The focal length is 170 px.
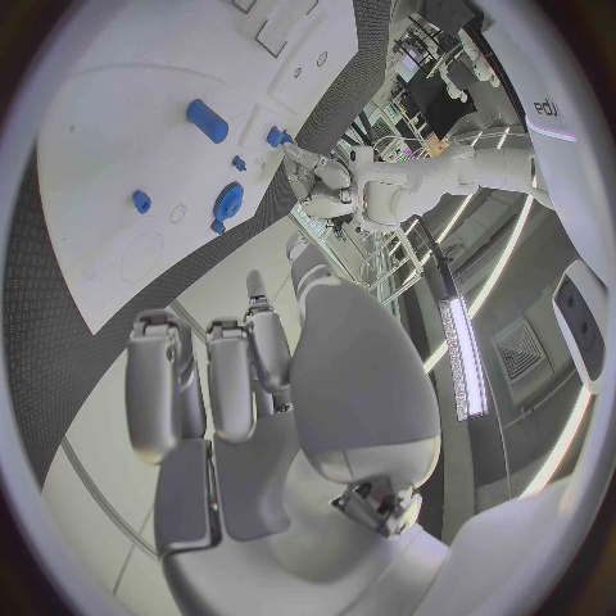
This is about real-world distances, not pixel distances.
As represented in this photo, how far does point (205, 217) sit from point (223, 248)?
0.576 ft

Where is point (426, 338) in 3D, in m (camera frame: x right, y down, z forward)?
(1.672, 0.333, 1.932)

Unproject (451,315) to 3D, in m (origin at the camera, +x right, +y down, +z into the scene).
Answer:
(0.575, 0.024, 0.515)

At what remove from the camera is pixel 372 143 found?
0.626 metres

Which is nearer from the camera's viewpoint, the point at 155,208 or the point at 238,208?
the point at 155,208

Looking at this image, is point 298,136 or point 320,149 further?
point 320,149

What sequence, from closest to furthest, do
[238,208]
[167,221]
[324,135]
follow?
[167,221] < [238,208] < [324,135]

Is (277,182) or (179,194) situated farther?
(277,182)

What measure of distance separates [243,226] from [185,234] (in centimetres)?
22.9

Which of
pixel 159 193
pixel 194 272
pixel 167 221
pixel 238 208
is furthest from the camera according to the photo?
pixel 194 272

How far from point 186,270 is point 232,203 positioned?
144 millimetres

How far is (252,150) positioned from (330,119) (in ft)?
0.985

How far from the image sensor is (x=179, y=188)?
14.7 cm

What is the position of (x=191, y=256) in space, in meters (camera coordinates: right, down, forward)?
(-0.204, -0.076, 0.277)

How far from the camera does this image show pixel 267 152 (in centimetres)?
25.8

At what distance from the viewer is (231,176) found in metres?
0.225

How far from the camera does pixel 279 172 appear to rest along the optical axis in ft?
1.230

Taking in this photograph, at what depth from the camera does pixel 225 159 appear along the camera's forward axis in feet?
0.605

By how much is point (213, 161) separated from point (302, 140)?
27.0 cm

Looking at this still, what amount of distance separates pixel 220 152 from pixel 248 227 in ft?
1.027

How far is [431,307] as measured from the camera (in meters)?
2.048

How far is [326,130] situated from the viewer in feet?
1.308

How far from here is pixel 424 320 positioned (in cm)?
211.9
